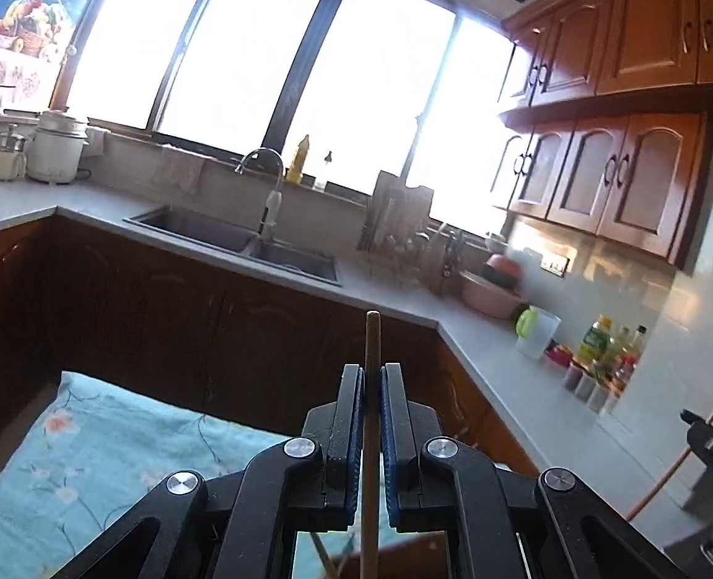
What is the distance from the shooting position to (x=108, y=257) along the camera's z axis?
1080 millimetres

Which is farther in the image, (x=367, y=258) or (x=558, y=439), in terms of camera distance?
(x=367, y=258)

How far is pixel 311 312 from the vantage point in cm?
122.1

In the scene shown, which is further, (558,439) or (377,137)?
(377,137)

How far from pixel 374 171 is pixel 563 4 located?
121.5 centimetres

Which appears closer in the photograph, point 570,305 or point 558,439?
point 558,439

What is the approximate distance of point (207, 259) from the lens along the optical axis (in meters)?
1.130

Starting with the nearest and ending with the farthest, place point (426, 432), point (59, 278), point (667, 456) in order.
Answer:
point (426, 432) < point (667, 456) < point (59, 278)

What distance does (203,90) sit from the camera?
1.608 m

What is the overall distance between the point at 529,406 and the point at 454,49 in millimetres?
1768

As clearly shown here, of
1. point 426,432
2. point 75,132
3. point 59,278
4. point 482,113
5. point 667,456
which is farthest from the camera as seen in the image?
point 482,113

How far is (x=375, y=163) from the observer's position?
180.4cm

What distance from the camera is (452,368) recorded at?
1.089 meters

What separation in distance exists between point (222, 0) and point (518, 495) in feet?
7.205

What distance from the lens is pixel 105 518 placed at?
0.960 feet

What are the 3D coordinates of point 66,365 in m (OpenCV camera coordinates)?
(-1.140, 0.308, 1.165)

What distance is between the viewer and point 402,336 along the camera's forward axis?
127.1 cm

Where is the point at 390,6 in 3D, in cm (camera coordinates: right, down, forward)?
(16.6, -146.1, 158.0)

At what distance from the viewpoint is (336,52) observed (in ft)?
5.354

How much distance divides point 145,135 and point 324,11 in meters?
1.085

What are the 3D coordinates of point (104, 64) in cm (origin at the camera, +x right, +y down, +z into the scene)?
(-136.9, -119.0, 145.2)

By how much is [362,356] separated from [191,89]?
1.519 m
